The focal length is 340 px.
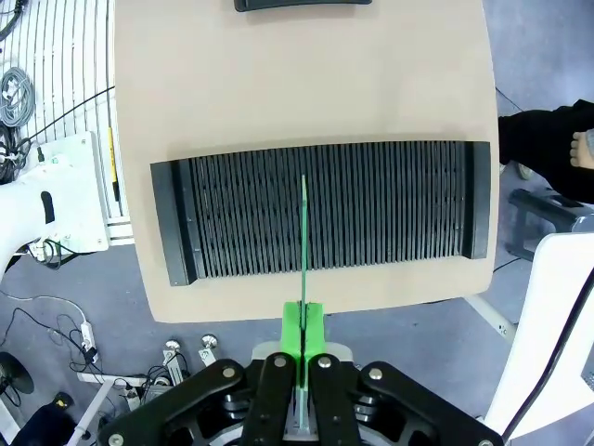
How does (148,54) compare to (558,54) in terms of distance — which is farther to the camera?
(558,54)

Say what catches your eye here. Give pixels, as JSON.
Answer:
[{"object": "held board", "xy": [303, 237]}]

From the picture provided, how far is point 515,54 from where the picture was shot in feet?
3.91

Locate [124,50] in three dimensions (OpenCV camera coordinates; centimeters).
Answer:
(-26.5, -27.7, 40.9)

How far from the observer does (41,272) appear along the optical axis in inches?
56.74

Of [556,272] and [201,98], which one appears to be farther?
[556,272]

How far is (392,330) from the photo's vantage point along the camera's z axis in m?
1.52

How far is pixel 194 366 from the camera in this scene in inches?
62.31

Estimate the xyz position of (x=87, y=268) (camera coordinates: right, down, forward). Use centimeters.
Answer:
(-106.0, 19.0, 144.0)

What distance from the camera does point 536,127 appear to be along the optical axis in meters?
0.76

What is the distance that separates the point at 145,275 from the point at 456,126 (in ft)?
1.79

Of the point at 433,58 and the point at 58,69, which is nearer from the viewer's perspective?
the point at 433,58

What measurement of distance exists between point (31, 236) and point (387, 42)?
2.113 feet

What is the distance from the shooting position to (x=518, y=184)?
1356 mm

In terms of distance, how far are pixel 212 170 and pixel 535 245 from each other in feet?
5.43

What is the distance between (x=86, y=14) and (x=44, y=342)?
6.325 ft

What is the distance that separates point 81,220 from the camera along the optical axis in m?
0.58

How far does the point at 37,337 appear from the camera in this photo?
1.54 meters
